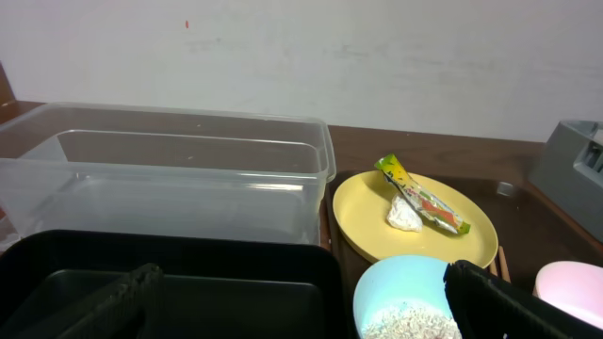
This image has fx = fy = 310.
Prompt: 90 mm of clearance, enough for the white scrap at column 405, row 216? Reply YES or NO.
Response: YES

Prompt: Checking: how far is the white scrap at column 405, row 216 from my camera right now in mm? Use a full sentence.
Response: The distance between the camera and the white scrap at column 405, row 216 comes out to 354 mm.

